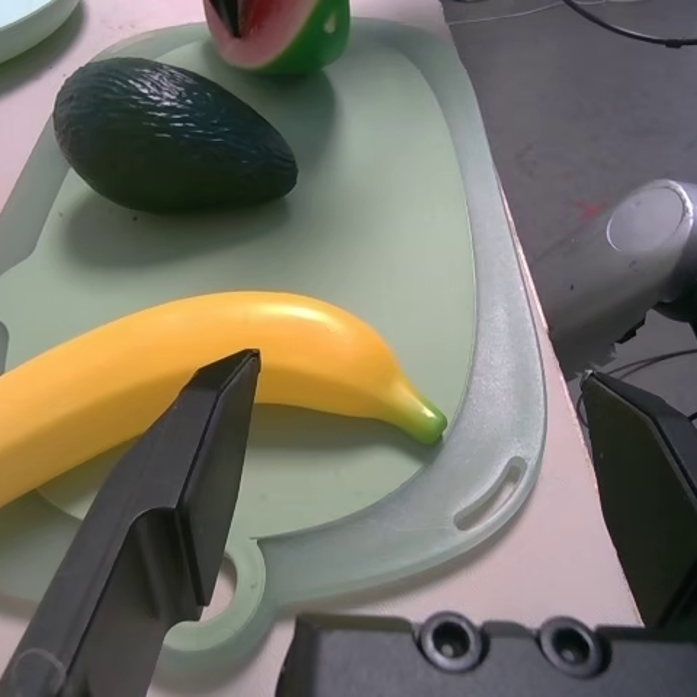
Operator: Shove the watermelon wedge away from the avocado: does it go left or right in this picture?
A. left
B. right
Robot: B
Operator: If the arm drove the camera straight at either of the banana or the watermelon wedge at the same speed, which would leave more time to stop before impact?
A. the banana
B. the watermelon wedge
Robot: B
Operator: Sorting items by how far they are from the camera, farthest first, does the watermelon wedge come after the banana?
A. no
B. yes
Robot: A
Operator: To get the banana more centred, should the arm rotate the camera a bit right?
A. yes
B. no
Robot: B
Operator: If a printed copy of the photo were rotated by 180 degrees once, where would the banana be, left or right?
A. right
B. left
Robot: A
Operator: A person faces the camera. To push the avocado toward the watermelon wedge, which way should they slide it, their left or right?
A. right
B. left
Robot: B
